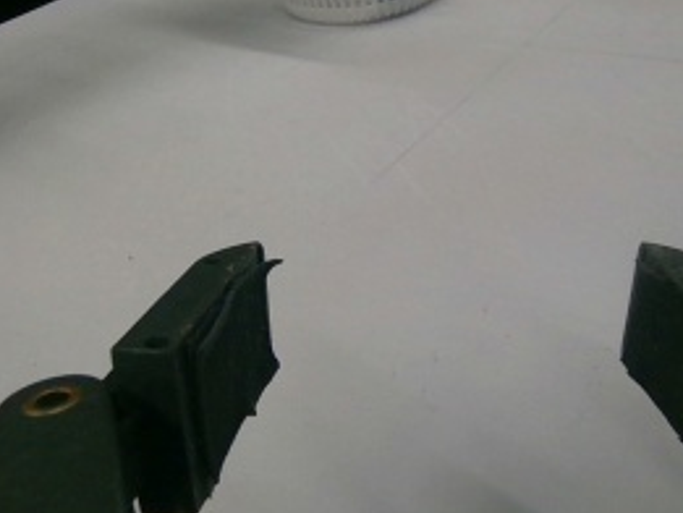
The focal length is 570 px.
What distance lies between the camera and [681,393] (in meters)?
0.082

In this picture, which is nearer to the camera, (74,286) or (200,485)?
(200,485)

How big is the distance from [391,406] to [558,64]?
0.203 meters

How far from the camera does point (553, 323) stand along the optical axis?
0.160 meters

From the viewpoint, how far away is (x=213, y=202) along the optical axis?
250mm

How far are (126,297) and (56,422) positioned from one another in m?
0.160

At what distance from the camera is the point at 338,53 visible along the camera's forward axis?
34.2cm

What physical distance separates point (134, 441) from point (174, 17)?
45.8 centimetres

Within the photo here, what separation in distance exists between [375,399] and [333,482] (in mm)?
25

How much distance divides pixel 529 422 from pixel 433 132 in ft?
0.489

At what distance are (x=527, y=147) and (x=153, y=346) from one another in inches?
7.59

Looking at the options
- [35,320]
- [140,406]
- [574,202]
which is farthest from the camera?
[35,320]

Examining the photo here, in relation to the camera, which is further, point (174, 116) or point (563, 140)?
point (174, 116)

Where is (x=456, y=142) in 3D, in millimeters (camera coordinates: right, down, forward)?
(50, -49, 242)

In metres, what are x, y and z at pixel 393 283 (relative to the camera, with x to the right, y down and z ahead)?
(0.018, 0.009, 0.189)

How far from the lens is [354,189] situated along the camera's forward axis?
0.234 metres

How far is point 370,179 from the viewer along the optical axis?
0.236 meters

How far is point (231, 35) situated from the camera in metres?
0.406

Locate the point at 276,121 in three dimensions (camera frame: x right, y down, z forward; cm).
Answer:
(-3.2, -6.8, 29.3)

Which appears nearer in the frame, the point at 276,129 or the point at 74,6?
the point at 276,129

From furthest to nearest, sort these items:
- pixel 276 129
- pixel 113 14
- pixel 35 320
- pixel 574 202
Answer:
pixel 113 14 > pixel 276 129 > pixel 35 320 > pixel 574 202

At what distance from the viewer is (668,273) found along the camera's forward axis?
0.085 meters

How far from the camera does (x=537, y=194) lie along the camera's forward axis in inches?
8.01
